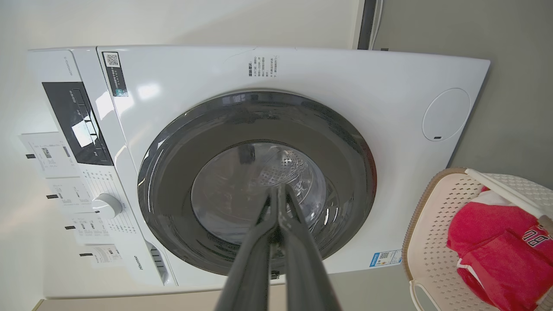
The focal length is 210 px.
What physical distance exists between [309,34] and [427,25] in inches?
16.60

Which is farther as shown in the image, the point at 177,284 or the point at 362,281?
the point at 362,281

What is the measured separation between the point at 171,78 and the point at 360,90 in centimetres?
33.4

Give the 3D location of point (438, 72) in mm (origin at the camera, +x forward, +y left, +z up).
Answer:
(389, -308, 191)

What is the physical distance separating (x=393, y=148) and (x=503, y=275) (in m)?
0.291

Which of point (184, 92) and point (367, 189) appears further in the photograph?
point (367, 189)

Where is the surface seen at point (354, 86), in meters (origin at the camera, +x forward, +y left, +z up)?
(0.383, -0.141, 0.159)

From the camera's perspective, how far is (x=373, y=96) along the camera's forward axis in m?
0.397

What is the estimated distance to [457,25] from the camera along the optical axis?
47.3 cm

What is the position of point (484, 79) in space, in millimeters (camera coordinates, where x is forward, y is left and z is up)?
(421, -438, 198)

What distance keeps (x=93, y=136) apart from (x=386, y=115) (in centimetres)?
59.6

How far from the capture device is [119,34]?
0.740 meters

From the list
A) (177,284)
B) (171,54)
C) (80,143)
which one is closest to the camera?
(171,54)

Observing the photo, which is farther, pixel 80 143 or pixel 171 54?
pixel 80 143

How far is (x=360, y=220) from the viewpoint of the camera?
0.508 metres

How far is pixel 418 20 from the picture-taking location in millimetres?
598

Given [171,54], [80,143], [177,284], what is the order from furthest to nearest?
[177,284], [80,143], [171,54]

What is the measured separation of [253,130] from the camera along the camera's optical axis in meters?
0.373

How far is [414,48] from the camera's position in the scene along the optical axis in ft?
2.039

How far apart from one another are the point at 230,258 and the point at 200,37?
792mm

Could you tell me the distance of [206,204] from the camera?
1.585ft

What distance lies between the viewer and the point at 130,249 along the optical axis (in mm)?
573

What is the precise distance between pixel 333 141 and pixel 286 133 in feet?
0.293
